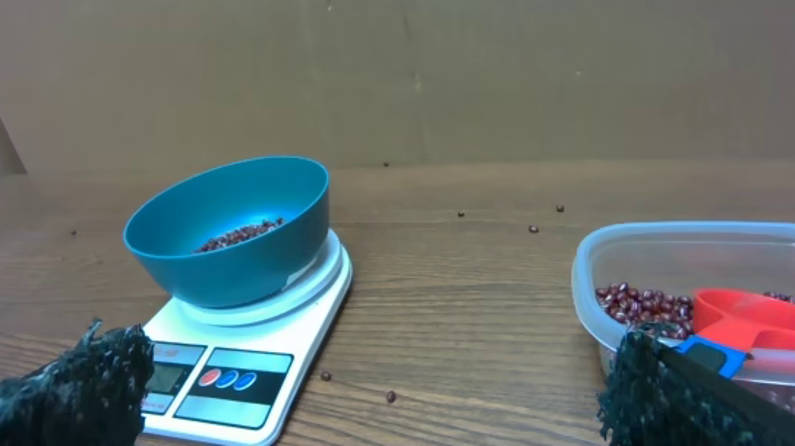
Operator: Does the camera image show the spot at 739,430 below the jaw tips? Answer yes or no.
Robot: Yes.
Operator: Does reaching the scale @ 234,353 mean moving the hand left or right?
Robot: Compared with the jaws, the scale @ 234,353 is off to the left.
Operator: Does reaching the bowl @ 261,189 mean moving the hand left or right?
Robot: Compared with the jaws, the bowl @ 261,189 is off to the left.
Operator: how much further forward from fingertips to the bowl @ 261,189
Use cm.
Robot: Only counting the approach direction, the bowl @ 261,189 is forward of the fingertip plane by 35.1 cm.
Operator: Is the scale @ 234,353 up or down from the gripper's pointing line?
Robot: In the gripper's own frame, pointing straight at the scale @ 234,353 requires the gripper to move down.
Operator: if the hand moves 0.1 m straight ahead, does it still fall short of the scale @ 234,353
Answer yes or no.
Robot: Yes.
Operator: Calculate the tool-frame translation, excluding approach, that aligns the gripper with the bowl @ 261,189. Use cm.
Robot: The sideways and vertical offset from the gripper's axis to the bowl @ 261,189 is 12.5 cm left and 13.2 cm down.
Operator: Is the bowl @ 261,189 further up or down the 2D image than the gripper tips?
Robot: In the 2D image, the bowl @ 261,189 appears further up.
